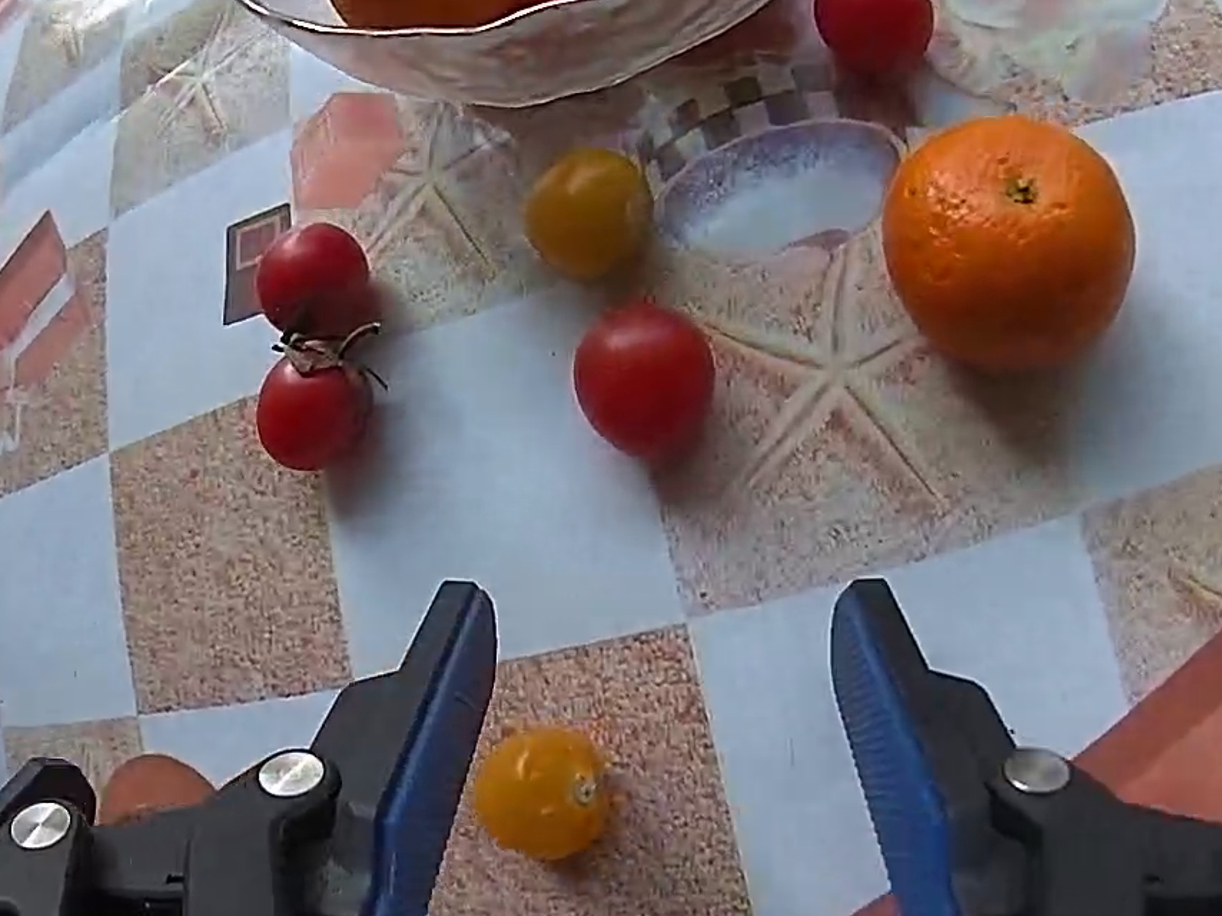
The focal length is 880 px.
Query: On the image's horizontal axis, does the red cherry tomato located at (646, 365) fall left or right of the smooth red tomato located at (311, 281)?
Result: right
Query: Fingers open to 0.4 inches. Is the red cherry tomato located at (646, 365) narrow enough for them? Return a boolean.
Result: false
